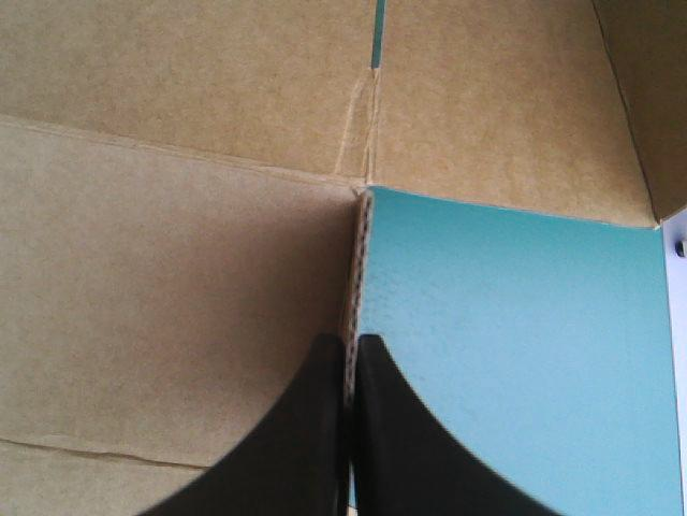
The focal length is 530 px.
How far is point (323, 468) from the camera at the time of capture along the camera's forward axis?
0.070 metres

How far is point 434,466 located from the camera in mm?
71

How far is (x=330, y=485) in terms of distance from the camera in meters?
0.067

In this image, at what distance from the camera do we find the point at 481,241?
0.381 metres

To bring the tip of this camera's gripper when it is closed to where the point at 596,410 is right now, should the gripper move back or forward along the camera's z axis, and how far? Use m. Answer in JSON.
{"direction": "forward", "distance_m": 0.276}

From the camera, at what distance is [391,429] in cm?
8.1

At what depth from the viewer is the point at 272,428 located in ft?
0.264

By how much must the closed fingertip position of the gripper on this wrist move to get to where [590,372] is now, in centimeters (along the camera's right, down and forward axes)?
(18.7, 7.3, 28.2)

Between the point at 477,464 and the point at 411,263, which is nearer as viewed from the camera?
the point at 477,464

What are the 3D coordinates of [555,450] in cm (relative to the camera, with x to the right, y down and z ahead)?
(15.0, 15.4, 37.8)

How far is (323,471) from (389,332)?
0.904 feet

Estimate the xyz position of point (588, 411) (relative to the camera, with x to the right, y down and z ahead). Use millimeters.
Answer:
(182, 131, 395)

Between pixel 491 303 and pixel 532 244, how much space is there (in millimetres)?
61

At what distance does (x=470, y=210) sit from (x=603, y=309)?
13.9 cm

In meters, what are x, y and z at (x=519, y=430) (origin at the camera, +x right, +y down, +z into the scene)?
(0.122, 0.136, 0.370)

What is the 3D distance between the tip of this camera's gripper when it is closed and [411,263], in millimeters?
236

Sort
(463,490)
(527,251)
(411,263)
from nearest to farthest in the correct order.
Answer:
(463,490) < (411,263) < (527,251)

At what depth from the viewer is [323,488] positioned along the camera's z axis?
0.065m

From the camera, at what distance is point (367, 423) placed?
0.281 ft

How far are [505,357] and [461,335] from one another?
0.128 feet

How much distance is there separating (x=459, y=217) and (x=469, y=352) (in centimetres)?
9.3

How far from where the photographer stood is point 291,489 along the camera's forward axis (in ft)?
0.209

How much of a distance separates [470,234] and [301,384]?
11.84 inches

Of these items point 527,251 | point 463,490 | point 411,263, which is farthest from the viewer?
point 527,251

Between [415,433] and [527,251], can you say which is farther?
[527,251]

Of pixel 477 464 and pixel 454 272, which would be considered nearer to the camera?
pixel 477 464
